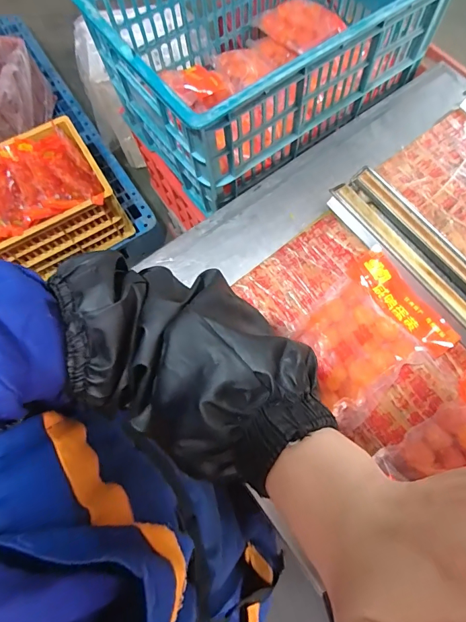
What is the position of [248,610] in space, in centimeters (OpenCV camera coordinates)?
(2.2, 34.3, 49.8)

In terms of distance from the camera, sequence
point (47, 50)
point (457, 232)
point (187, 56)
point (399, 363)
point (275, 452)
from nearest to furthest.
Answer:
point (275, 452), point (399, 363), point (457, 232), point (187, 56), point (47, 50)

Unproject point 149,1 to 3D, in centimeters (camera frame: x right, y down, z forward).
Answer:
(-13.0, -48.4, 55.5)

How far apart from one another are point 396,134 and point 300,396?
518mm

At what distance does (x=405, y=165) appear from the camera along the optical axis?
52.8 cm

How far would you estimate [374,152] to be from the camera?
0.552 m

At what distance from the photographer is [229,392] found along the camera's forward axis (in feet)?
0.691

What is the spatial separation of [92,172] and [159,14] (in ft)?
1.882

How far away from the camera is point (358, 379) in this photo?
17.64 inches

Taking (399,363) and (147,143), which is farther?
(147,143)

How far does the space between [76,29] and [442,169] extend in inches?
46.19

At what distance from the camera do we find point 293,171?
0.555 metres

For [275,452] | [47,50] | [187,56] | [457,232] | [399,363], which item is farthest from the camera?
[47,50]

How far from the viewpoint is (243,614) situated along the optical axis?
490 mm

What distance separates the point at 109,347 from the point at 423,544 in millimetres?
181

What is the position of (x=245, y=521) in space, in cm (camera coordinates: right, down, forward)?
(2.0, 25.5, 51.3)

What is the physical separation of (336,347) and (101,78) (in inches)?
43.15

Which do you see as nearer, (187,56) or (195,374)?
(195,374)

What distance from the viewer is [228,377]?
21.1cm

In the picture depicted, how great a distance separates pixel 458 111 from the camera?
539mm

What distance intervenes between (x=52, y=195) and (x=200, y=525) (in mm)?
894

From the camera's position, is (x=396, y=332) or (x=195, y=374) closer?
(x=195, y=374)

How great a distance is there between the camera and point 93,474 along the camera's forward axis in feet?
0.906
